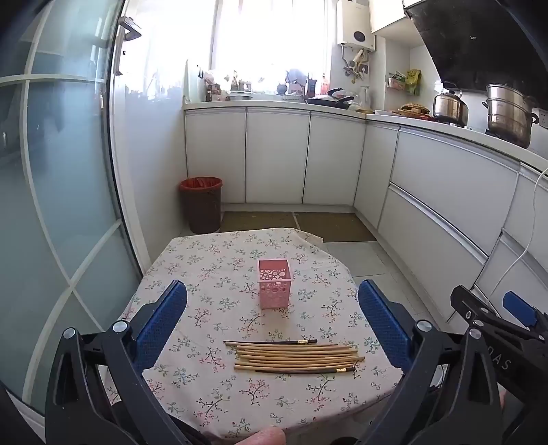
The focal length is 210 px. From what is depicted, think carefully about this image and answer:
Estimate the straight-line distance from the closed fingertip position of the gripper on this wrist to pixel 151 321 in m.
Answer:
0.08

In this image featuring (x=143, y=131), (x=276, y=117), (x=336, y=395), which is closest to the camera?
(x=336, y=395)

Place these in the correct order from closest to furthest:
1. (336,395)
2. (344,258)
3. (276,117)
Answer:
1. (336,395)
2. (344,258)
3. (276,117)

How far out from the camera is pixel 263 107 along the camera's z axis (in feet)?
3.82

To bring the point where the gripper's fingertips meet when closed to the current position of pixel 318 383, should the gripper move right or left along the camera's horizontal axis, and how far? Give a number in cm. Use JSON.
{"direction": "right", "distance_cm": 8.5}

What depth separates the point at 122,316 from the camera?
385 millimetres

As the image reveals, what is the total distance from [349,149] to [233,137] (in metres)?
0.78

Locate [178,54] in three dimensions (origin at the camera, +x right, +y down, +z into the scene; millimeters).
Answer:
(-549, -973, 828)

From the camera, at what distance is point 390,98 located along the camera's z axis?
1.33 metres

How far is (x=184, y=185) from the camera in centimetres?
120.2

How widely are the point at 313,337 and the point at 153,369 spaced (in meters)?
0.35

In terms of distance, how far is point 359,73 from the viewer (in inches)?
57.68

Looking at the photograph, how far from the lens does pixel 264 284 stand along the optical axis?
0.44 m

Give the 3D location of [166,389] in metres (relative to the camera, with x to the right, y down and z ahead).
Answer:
(-0.202, 0.310, 0.264)

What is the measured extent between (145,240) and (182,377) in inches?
25.88

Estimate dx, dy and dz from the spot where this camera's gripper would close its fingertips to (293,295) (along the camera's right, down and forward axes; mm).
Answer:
(50, 152, 396)

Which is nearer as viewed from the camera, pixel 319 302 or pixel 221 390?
pixel 221 390

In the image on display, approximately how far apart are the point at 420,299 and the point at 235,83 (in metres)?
2.06

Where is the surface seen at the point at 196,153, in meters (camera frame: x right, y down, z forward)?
(-0.510, -0.464, 1.266)

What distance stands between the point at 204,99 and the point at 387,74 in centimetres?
153.9

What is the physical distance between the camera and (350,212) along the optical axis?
1.60m

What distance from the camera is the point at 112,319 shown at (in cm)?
38.4

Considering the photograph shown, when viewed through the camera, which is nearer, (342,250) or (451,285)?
(451,285)

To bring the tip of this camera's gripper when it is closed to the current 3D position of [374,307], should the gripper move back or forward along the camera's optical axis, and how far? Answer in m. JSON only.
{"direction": "back", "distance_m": 0.039}

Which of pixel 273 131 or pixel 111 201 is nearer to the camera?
pixel 111 201

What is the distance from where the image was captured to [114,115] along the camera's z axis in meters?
0.35

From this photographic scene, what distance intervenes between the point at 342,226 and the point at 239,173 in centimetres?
78.9
